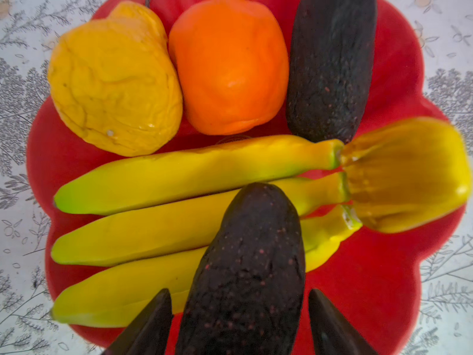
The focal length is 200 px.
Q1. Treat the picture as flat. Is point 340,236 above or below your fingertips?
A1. Above

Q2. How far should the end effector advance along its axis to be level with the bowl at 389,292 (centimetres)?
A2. About 0.7 centimetres

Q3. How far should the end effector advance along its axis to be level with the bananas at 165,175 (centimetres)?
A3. About 3.5 centimetres

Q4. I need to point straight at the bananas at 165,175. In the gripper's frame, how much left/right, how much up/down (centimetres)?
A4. 3.9 centimetres to the left, then 4.5 centimetres up

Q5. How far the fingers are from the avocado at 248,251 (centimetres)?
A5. About 3.7 centimetres

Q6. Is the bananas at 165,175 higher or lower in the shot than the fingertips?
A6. Higher

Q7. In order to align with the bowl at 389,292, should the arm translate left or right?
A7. Right

